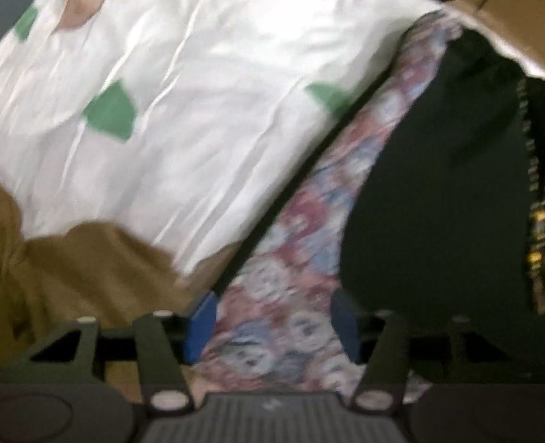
[request] If you stretched a string from the crumpled brown garment at (17, 278) straight to the bear cloth at (304, 260), how long would it be?
[reply] 0.22 m.
[request] If you stretched a string from the spot at (294, 231) straight to the spot at (228, 5), how long would it be?
[reply] 0.25 m.
[request] If you stretched a string from the spot at (360, 100) straight to the spot at (460, 58), how long would it be?
[reply] 0.18 m.
[request] If you stretched a string from the spot at (473, 38) straight to the spot at (89, 385), how long would it be?
[reply] 0.51 m.
